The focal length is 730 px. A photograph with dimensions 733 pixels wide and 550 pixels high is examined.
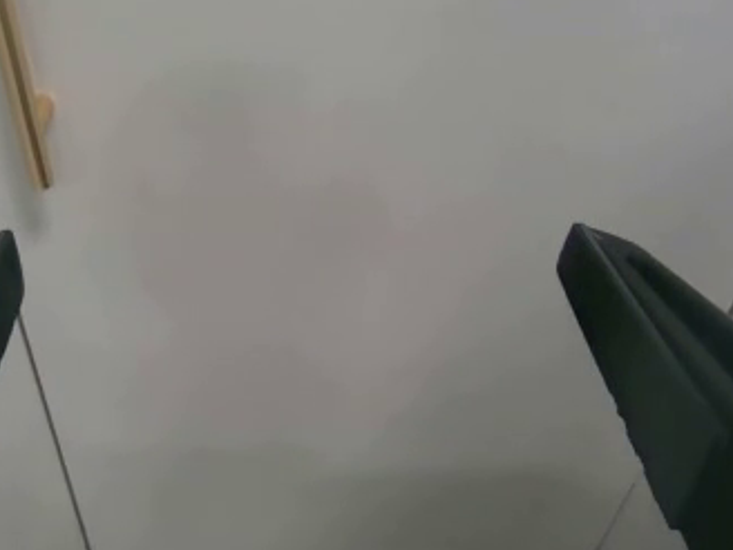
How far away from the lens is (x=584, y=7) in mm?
310

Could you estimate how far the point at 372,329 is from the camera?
1.380 ft

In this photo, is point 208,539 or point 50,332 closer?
point 50,332

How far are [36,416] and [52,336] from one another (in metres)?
0.08

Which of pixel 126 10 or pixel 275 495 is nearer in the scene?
pixel 126 10

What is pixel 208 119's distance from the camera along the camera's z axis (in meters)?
0.32

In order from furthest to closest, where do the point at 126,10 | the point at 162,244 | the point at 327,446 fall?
1. the point at 327,446
2. the point at 162,244
3. the point at 126,10

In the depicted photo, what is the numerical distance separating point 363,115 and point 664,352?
0.24 metres

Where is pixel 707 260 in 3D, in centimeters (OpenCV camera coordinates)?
(17.8, -0.7, 41.8)

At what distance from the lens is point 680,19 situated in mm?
320

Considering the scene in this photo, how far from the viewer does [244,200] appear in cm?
34.8

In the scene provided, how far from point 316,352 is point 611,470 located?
0.26 meters

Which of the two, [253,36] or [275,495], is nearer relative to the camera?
[253,36]

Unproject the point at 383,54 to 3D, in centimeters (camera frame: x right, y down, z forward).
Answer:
(0.6, -9.1, 30.9)

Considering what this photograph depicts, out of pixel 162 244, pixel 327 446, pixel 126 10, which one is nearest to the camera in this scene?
pixel 126 10

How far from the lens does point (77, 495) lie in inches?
19.73

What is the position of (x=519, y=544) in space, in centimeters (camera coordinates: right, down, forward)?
(12.3, 22.2, 62.0)

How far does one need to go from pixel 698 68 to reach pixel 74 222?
0.952 ft

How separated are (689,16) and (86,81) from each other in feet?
0.82

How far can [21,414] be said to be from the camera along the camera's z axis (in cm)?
43.4

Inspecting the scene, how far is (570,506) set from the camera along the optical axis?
1.915ft

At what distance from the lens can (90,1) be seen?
0.27 metres

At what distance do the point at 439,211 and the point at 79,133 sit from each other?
0.577 feet
